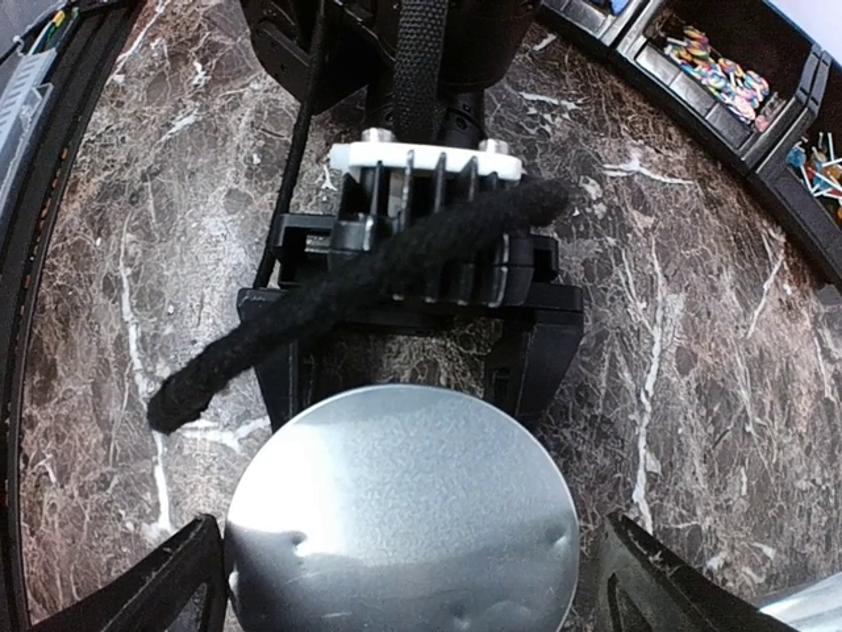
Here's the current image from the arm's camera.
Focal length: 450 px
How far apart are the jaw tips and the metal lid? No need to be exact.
0.01 metres
